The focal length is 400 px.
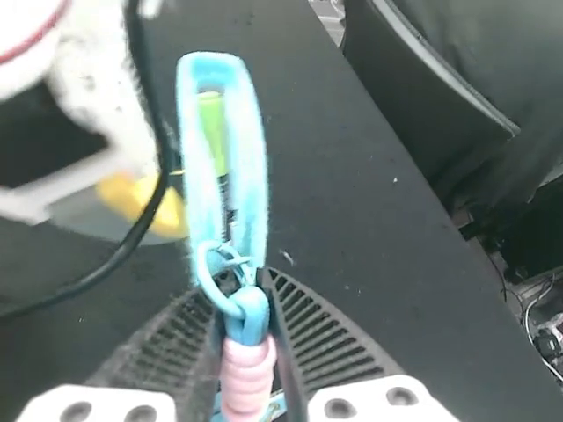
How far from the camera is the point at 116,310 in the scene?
292mm

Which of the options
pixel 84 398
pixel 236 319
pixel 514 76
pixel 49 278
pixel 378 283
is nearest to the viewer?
pixel 84 398

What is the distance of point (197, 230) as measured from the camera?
0.13 metres

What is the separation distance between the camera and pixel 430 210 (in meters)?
0.47

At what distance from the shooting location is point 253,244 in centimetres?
13.1

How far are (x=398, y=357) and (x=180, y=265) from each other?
0.21 m

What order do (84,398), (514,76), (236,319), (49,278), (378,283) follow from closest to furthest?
(84,398) < (236,319) < (49,278) < (378,283) < (514,76)

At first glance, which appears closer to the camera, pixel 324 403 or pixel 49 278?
pixel 324 403

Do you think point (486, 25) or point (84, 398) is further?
point (486, 25)

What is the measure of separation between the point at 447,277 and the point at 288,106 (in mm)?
260

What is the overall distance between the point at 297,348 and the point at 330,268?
0.29 metres

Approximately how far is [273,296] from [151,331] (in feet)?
0.11

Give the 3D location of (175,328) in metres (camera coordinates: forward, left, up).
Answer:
(0.097, 0.028, -0.029)

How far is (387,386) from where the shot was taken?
0.08 metres

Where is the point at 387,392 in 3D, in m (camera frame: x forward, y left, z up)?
(0.076, -0.019, -0.035)

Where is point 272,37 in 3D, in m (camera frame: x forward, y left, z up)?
(0.499, 0.020, 0.218)

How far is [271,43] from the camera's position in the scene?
49.3 cm

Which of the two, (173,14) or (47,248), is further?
(173,14)

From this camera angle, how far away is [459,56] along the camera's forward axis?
1.896 feet

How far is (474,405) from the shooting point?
0.38 meters

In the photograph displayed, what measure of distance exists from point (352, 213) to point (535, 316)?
108.9 cm

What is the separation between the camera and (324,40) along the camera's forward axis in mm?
538

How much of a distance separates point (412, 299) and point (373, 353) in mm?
336
